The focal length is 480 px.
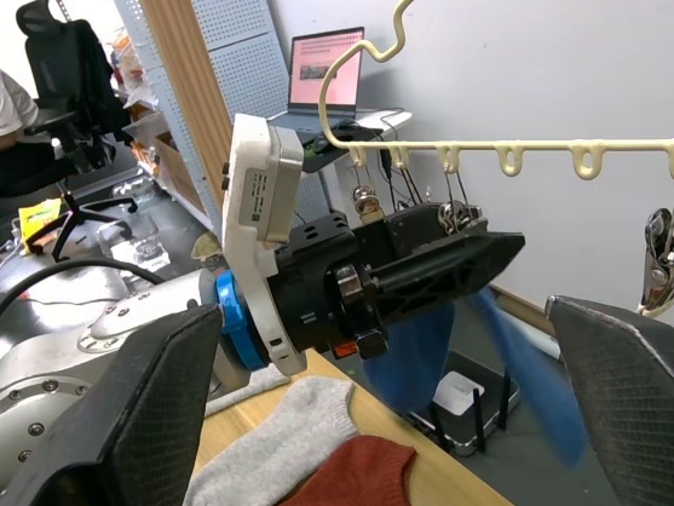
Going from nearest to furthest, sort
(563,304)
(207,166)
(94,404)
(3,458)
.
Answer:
(94,404) < (563,304) < (3,458) < (207,166)

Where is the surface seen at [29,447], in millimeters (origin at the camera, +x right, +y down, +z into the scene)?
(-122, 77, 186)

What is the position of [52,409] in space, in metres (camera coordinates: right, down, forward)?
(-0.115, 0.063, 0.189)

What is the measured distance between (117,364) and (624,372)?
0.083 meters

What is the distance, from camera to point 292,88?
1.506m

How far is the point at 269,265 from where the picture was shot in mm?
198

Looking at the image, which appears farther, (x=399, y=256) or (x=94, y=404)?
(x=399, y=256)

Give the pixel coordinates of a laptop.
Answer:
(309, 92)

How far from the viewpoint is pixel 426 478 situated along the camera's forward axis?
346 millimetres

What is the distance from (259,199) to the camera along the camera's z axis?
186mm

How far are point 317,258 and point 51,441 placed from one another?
0.146 metres

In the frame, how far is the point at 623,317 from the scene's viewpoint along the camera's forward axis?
0.082 meters

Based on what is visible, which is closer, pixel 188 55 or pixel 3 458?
pixel 3 458

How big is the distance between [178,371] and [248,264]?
0.116 meters

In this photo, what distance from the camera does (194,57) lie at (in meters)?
0.425

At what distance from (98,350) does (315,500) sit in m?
0.220

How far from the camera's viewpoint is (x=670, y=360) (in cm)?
6.9

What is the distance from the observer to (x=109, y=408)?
0.213 feet
